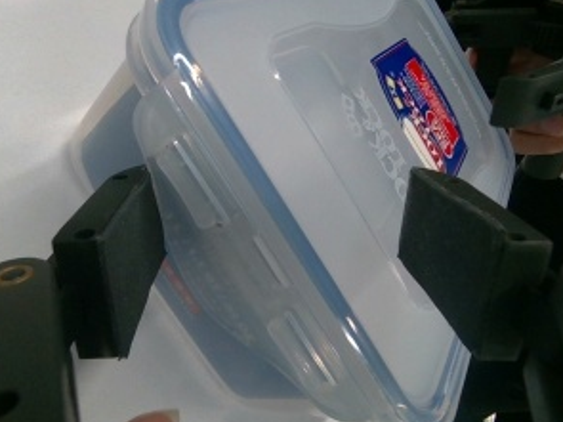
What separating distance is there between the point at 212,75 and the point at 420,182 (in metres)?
0.049

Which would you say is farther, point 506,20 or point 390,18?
point 506,20

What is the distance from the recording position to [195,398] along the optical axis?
0.134m

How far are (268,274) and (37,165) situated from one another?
0.085 meters

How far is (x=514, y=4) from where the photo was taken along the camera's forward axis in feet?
0.818

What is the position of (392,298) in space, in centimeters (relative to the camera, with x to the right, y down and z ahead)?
(2.5, 2.0, 9.6)

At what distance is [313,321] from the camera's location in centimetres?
8.2

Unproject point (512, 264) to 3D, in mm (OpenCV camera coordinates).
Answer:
(37, 9, 69)

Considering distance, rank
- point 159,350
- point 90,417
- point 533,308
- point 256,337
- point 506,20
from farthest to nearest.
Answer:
point 506,20 > point 159,350 > point 90,417 > point 256,337 > point 533,308

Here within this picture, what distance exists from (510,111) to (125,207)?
172 mm

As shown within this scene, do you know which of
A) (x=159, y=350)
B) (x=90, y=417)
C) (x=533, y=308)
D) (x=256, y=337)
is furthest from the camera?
(x=159, y=350)

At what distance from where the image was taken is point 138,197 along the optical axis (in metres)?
0.078

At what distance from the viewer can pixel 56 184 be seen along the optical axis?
0.123 meters

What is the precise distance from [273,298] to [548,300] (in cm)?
4.5

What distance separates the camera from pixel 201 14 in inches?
3.21

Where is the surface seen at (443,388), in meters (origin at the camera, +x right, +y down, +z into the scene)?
(0.038, 0.041, 0.099)

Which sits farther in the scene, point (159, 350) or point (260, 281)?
point (159, 350)

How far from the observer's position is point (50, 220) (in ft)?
0.388

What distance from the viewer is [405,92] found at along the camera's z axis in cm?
13.7

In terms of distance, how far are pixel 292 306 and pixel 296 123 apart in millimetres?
39

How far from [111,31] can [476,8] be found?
0.691 feet

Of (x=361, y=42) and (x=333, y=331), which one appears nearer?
(x=333, y=331)

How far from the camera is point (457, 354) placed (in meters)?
0.107
